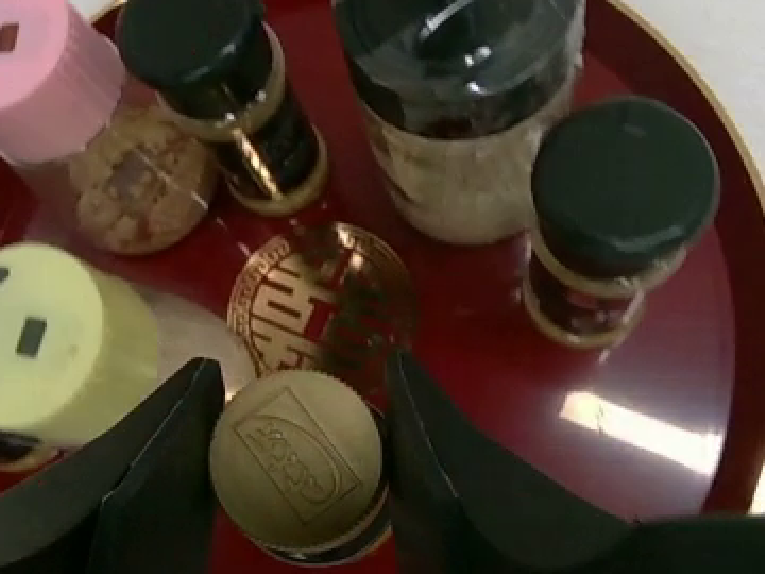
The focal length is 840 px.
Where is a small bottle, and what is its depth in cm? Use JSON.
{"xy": [196, 41], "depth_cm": 22.3}
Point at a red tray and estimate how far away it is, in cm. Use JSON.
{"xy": [659, 428], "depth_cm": 27.0}
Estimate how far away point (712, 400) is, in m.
0.268
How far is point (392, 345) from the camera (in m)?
0.295
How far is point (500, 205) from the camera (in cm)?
26.5
